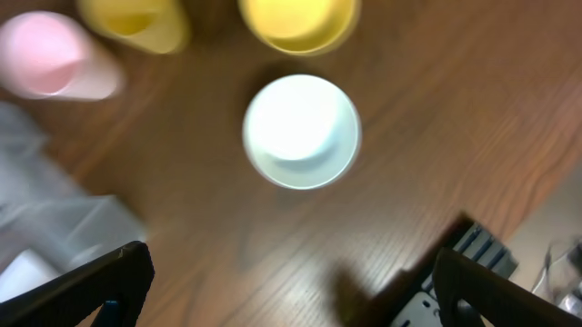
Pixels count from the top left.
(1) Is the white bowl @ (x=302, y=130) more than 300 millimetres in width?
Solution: No.
